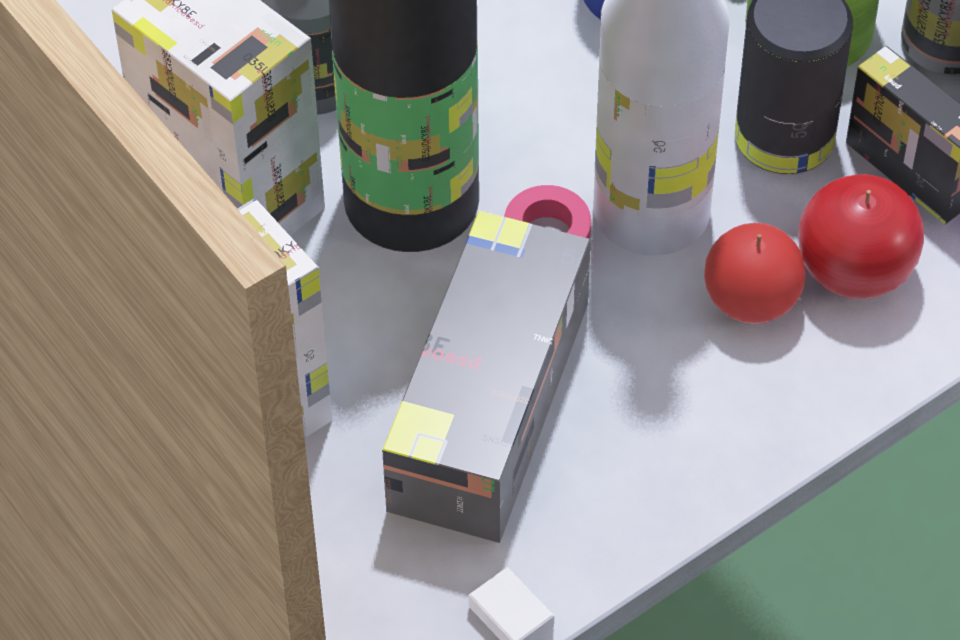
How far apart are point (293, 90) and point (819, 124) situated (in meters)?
0.341

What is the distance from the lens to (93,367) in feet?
4.783

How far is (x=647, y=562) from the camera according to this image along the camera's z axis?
168.0 centimetres

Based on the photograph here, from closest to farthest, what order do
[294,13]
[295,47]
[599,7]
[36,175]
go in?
[36,175] < [295,47] < [294,13] < [599,7]

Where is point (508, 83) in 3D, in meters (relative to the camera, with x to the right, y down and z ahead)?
(0.019, -0.158, 1.890)

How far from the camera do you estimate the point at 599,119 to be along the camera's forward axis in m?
1.741

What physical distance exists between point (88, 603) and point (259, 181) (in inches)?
11.65

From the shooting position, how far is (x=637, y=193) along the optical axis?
5.769ft

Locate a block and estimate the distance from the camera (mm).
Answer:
(510, 608), 1645 mm

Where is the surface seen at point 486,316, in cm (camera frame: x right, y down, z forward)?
(0.4, -0.2, 169.5)

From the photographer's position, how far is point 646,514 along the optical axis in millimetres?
1699

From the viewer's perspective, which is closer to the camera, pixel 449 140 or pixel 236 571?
pixel 236 571

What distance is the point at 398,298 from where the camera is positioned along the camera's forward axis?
1790mm

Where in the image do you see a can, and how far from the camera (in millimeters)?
(792, 82), 1764 millimeters

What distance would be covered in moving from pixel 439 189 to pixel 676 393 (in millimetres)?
194

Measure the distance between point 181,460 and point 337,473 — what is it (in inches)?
12.69

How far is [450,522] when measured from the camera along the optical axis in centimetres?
168.6

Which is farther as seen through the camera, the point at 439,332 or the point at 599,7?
the point at 599,7

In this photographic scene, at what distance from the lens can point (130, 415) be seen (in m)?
1.443
